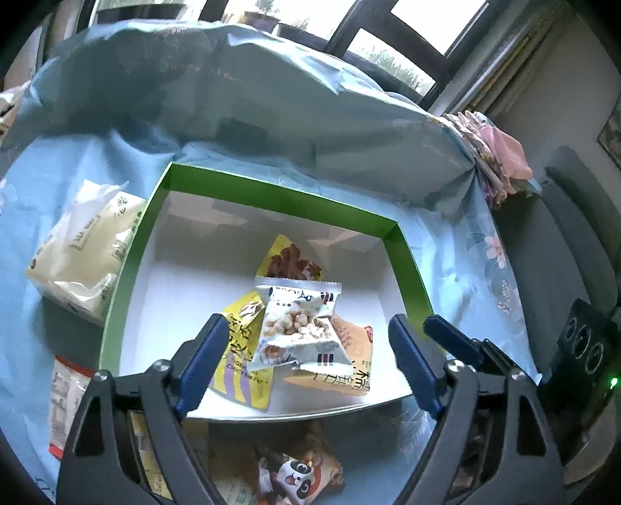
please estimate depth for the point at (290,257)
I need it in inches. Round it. ~9 inches.
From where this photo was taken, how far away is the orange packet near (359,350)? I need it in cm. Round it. ~20 centimeters.
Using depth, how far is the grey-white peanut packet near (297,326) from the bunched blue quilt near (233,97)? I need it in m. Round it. ~0.37 meters.
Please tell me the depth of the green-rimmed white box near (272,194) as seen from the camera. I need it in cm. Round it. ~23 centimeters.
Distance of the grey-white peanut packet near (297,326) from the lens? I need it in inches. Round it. ~7 inches.
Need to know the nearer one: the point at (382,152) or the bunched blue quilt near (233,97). The bunched blue quilt near (233,97).
